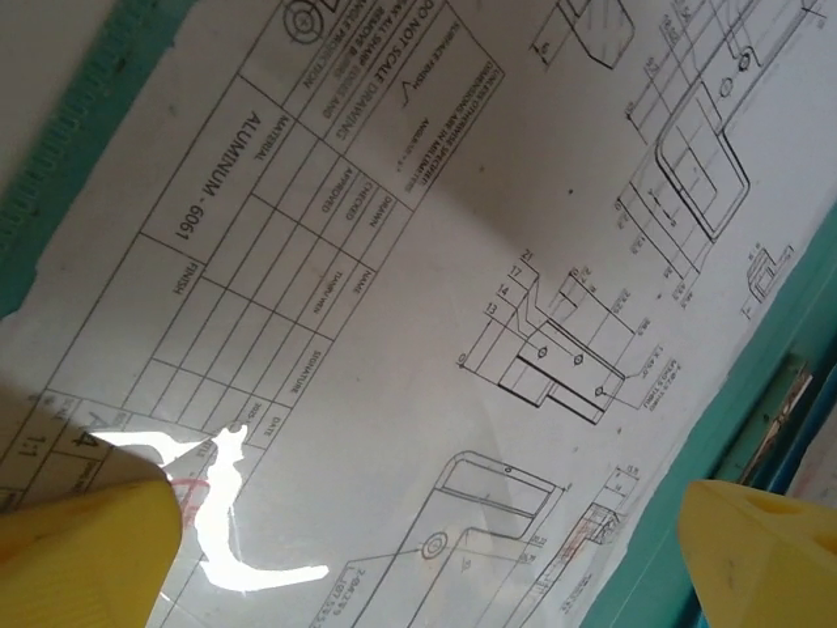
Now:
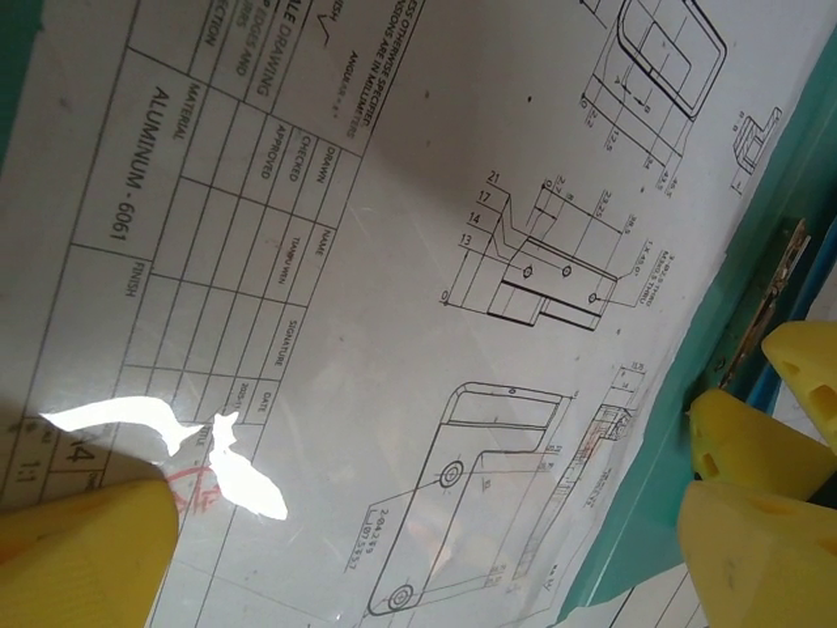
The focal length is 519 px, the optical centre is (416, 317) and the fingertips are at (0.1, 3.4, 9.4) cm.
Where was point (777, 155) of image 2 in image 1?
[786, 289]
